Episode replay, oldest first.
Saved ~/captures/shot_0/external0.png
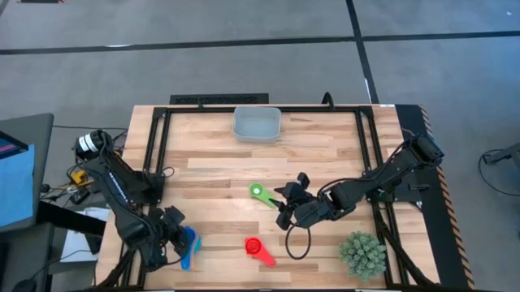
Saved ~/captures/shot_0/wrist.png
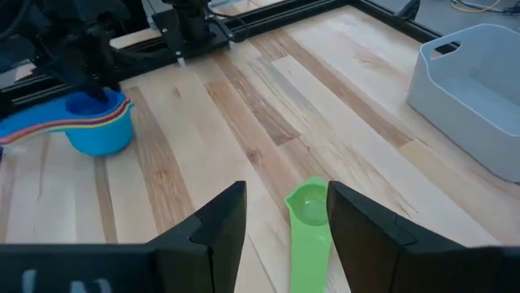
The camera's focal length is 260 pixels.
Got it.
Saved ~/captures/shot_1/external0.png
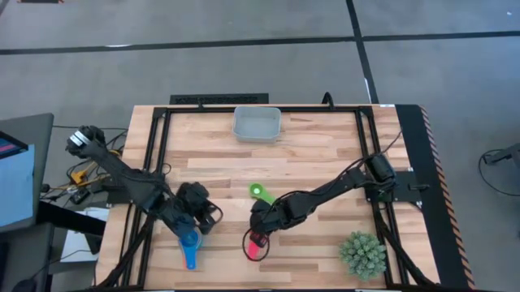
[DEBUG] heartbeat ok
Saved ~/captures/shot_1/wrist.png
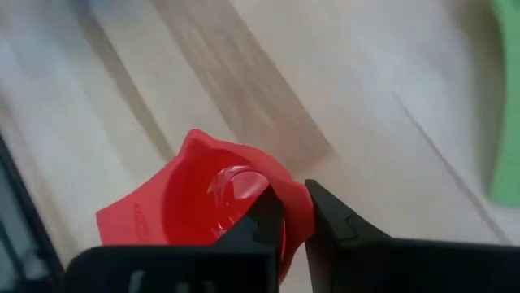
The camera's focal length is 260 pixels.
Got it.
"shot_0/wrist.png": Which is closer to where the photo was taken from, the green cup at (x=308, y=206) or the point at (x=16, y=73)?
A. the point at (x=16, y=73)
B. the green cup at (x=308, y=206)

B. the green cup at (x=308, y=206)

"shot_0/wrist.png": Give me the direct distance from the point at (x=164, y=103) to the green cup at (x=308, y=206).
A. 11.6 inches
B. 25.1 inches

A. 11.6 inches

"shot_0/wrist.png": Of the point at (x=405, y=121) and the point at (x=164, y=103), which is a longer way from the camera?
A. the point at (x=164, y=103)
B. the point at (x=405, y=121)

A. the point at (x=164, y=103)

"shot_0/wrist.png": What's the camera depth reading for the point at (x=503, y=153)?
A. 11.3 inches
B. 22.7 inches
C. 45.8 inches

A. 11.3 inches

